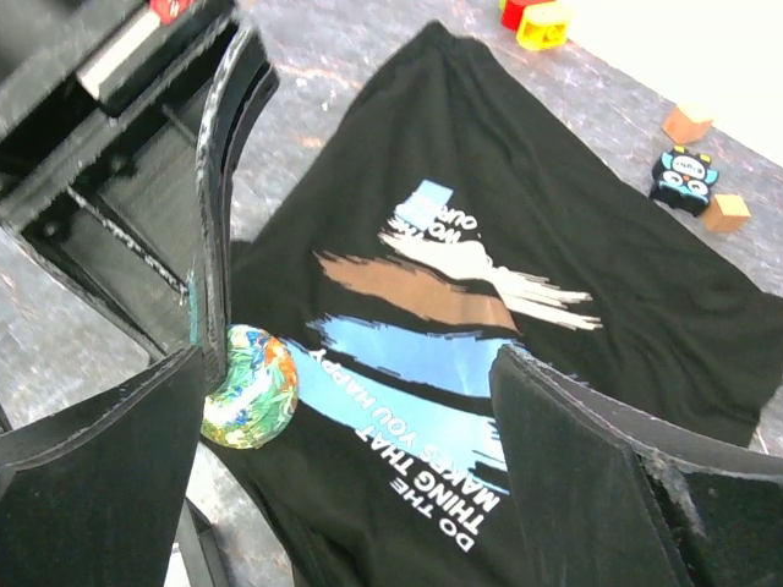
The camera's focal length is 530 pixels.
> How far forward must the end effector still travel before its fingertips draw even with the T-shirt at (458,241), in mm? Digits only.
236
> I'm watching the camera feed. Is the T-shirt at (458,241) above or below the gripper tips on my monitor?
above
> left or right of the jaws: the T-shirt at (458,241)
right
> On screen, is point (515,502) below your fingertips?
yes
